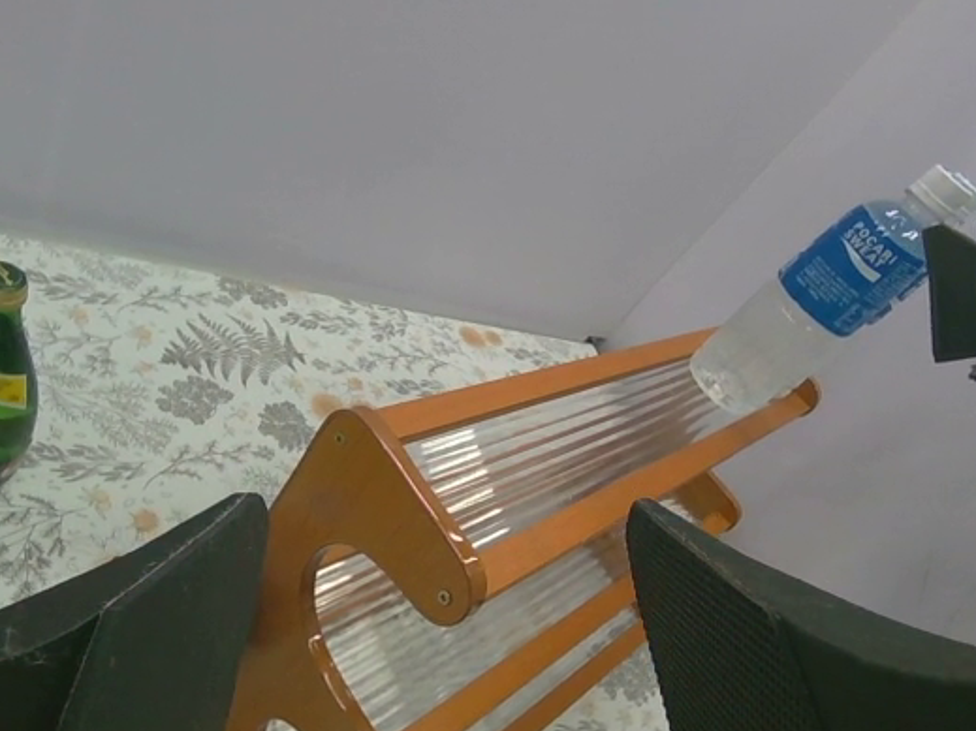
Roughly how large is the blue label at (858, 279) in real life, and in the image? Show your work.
True size ≈ 6.8 cm
Edges: (821, 237), (887, 312)
Size in pixels = √((887 - 821)² + (312 - 237)²) = 100 px
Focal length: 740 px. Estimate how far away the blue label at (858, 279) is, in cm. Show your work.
Depth = focal length × true size / size in pixels = 740 × 6.8 / 100 = 50.3 cm
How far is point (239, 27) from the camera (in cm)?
65.2
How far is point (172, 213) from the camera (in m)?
0.771
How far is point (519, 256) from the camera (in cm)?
98.6
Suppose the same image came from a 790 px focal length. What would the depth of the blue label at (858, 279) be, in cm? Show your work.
Depth = focal length × true size / size in pixels = 790 × 6.8 / 100 = 53.7 cm
